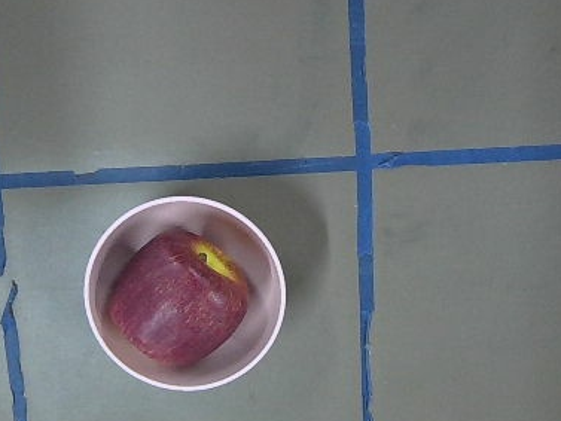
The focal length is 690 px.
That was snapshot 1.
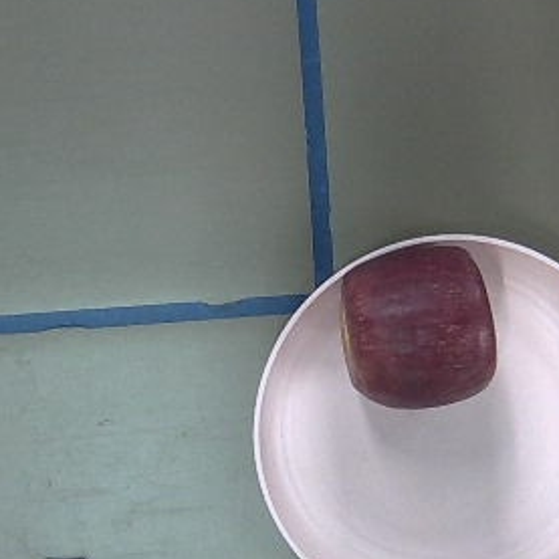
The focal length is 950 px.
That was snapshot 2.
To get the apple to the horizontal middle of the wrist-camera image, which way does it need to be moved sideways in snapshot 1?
right

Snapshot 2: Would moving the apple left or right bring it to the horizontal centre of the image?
left

